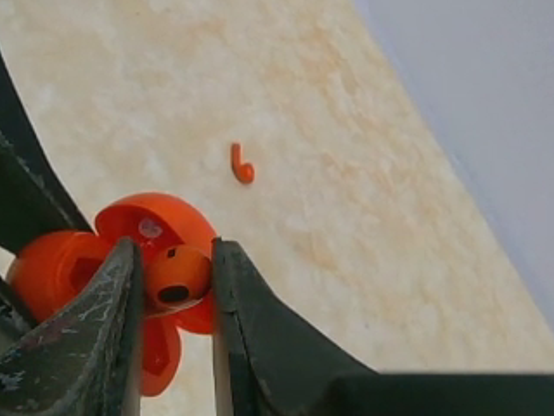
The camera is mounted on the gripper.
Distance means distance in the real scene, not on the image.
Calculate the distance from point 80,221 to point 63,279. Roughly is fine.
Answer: About 2 cm.
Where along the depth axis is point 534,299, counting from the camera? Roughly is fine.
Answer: About 75 cm.
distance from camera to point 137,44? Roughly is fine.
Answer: About 48 cm.
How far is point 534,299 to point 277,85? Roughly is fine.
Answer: About 37 cm.
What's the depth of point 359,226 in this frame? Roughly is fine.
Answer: About 59 cm.
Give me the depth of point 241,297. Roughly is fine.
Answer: About 11 cm.
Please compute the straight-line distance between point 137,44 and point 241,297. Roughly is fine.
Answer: About 41 cm.
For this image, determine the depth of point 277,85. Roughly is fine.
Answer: About 58 cm.
